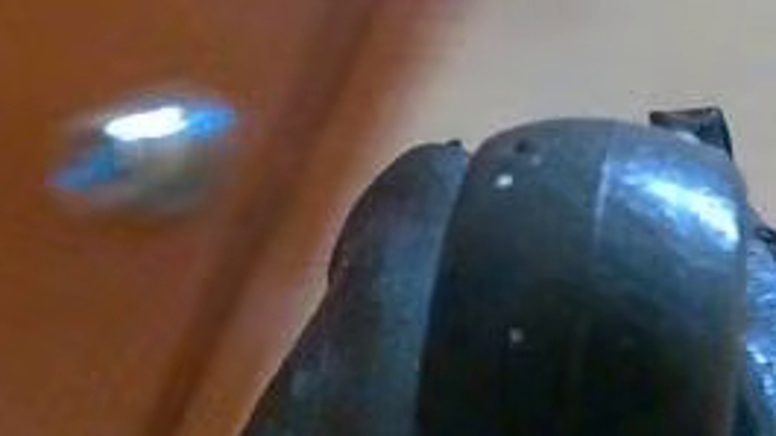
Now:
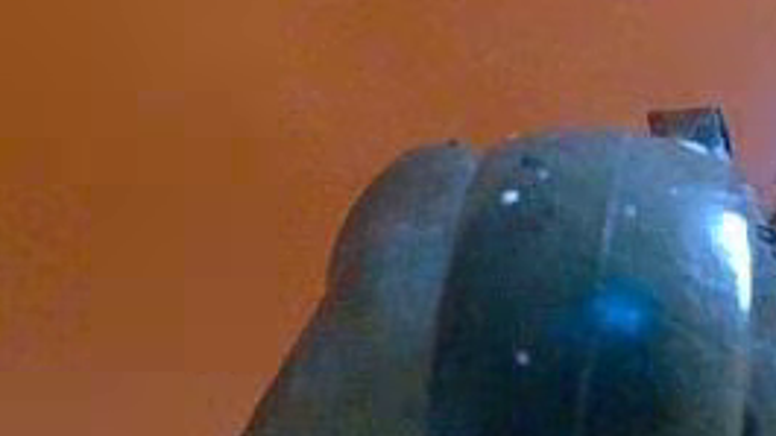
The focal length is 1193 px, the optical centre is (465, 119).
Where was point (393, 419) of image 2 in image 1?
on the gripper
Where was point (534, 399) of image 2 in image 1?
on the gripper
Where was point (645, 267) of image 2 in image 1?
on the gripper
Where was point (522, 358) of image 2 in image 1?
on the gripper
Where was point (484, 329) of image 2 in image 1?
on the gripper
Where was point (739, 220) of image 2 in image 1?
on the gripper
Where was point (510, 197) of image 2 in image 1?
on the gripper
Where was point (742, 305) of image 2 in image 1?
on the gripper
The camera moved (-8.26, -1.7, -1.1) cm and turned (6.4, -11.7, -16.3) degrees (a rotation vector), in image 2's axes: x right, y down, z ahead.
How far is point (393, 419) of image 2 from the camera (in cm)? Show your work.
Match in image 1: it moves with the camera, so can't triangulate
Depth by eye ≈ 6.2 cm
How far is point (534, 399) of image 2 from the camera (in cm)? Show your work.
Match in image 1: it moves with the camera, so can't triangulate
Depth by eye ≈ 5.7 cm
